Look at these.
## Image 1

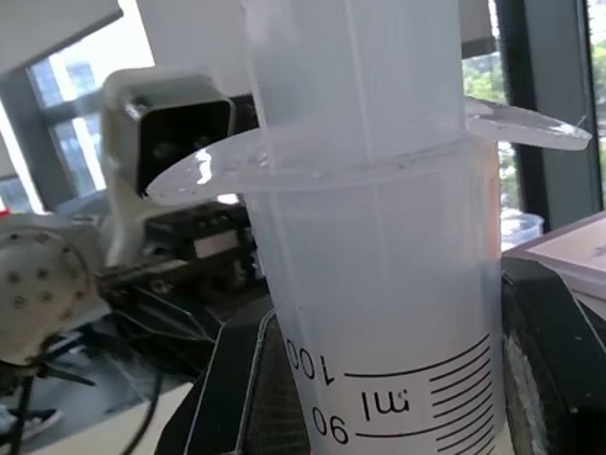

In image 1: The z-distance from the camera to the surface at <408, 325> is 7.3 cm.
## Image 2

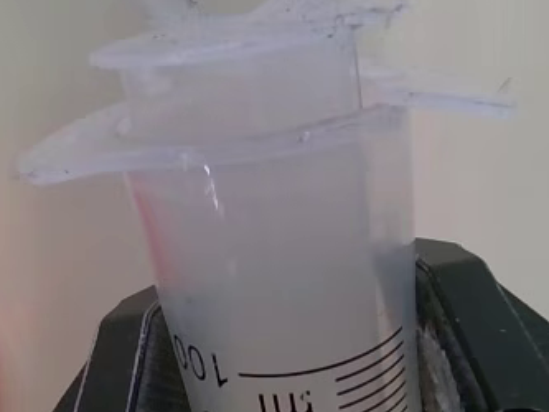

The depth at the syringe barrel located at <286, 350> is 7.2 cm.
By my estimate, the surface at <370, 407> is 7.7 cm from the camera.
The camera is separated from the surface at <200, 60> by 6.9 cm.
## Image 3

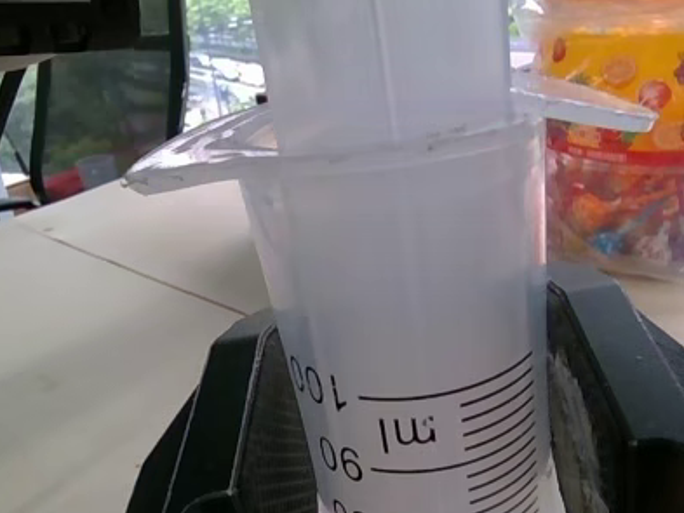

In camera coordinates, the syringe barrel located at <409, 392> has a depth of 7.6 cm.
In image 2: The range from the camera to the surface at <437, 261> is 7.9 cm.
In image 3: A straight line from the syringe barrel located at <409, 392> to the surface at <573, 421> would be 1.9 cm long.
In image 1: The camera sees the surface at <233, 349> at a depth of 7.6 cm.
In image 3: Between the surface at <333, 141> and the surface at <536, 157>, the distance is 2.3 cm.
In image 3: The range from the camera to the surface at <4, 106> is 22.7 cm.
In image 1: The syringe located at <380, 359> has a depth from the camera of 7.4 cm.
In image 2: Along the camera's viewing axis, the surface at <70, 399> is 6.7 cm out.
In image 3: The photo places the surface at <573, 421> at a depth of 7.6 cm.
